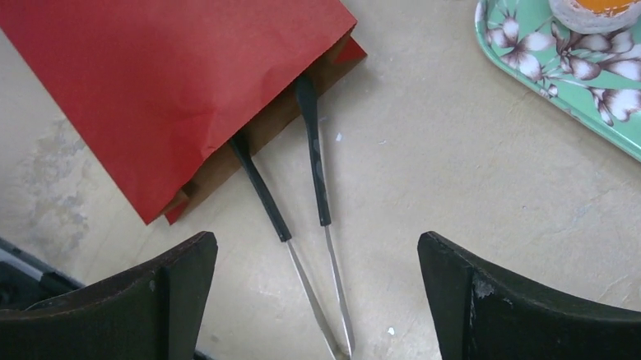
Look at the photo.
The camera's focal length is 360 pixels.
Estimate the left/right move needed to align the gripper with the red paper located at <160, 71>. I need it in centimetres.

Best guess: 12.4cm left.

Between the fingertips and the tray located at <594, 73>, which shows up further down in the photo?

The fingertips are further down in the photo.

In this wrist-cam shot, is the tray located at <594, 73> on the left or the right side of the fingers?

I'd say right.

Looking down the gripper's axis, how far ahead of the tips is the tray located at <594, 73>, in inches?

Still 5.6in.

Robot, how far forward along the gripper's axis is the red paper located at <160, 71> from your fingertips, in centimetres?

Roughly 17.2cm ahead of the tips.

